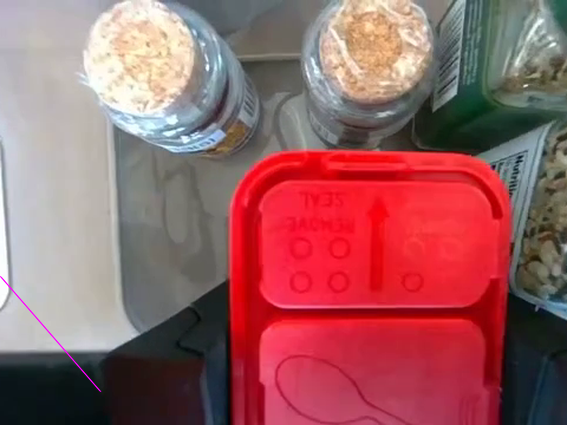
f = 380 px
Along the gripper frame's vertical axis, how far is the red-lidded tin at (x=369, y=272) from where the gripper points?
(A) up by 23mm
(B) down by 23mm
A

